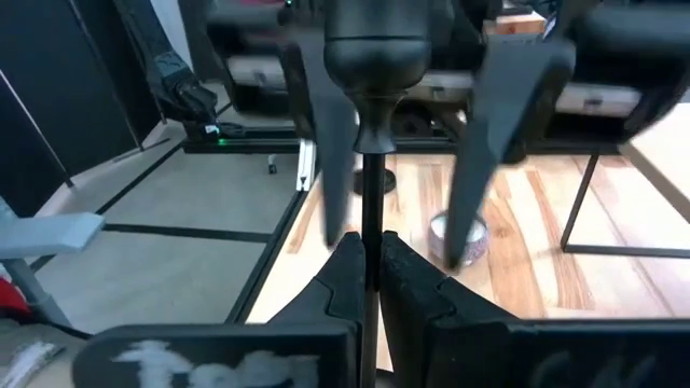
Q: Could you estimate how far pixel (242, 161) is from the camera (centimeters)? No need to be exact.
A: 244 cm
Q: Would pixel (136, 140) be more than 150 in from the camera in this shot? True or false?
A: False
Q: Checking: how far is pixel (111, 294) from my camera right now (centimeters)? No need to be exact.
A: 153 cm
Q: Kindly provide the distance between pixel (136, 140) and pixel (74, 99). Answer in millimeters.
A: 497 mm
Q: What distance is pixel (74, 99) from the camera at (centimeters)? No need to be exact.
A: 239 cm
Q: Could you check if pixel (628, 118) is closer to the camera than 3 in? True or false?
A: False
